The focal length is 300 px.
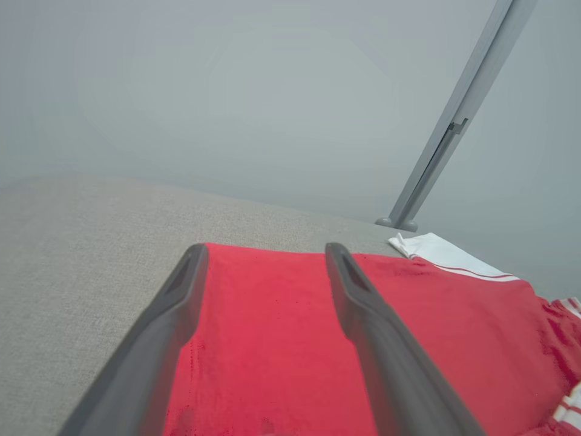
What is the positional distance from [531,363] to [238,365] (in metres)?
0.259

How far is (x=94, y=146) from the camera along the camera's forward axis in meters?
0.609

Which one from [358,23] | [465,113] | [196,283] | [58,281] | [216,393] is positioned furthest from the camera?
[465,113]

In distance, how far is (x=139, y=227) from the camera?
302 mm

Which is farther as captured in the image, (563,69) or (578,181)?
(578,181)

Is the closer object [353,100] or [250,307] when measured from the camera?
[250,307]

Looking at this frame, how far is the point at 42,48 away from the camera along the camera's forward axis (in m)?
0.506

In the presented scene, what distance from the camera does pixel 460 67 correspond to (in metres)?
0.590

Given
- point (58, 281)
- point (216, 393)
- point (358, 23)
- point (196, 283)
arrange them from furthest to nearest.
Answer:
1. point (358, 23)
2. point (58, 281)
3. point (216, 393)
4. point (196, 283)

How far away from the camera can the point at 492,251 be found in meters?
0.815

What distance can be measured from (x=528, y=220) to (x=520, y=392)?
719 millimetres

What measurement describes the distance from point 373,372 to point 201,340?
16.5cm

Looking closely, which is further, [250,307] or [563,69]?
[563,69]

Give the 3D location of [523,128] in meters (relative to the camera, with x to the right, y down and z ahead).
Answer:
(0.504, -0.194, 0.663)

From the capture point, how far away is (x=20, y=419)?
142 mm

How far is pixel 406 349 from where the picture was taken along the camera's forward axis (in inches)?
2.58

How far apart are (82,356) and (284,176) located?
55.2 centimetres

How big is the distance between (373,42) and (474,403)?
57.0cm

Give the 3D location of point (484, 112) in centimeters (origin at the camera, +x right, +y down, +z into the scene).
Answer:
(40.6, -22.0, 64.5)

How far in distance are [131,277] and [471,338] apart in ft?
1.003

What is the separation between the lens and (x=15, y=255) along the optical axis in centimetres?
23.4

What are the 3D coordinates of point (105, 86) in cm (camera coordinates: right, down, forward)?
(-35.4, -25.4, 55.1)

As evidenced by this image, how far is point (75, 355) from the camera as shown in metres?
0.177
